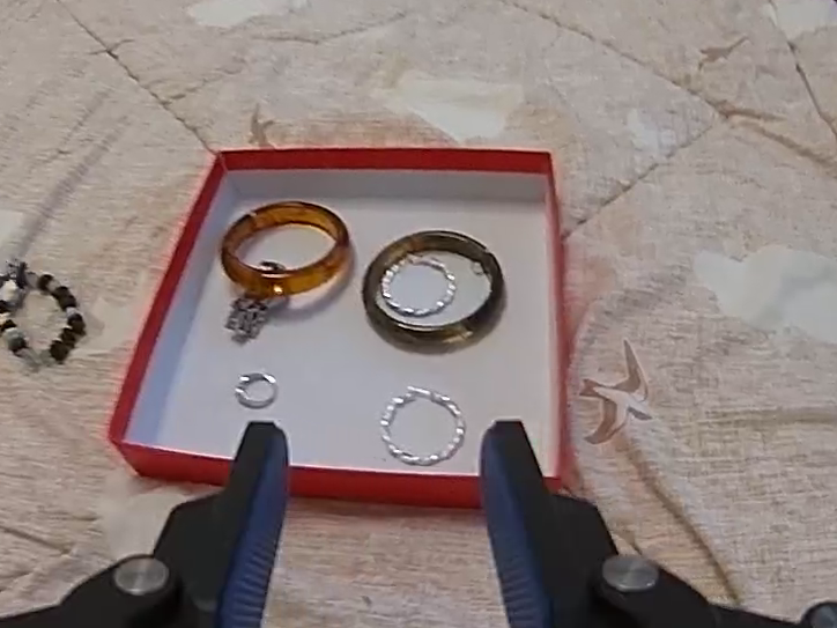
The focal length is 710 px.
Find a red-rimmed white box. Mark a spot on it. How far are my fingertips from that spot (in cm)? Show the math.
Where the fingertips would meet: at (391, 451), depth ≈ 12.9 cm
Red-rimmed white box: at (178, 423), depth ≈ 34.3 cm
Ahead = object depth − fingertip depth = 34.3 − 12.9 = 21.4 cm
Right of the fingertips ≈ -10.6 cm
Down from the fingertips ≈ 4.9 cm
Straight-line distance = √(ahead² + right² + down²) = √(21.4² + (-10.6)² + 4.9²) = 24.4 cm
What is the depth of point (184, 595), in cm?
7.4
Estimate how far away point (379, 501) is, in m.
0.30
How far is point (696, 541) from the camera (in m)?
0.27
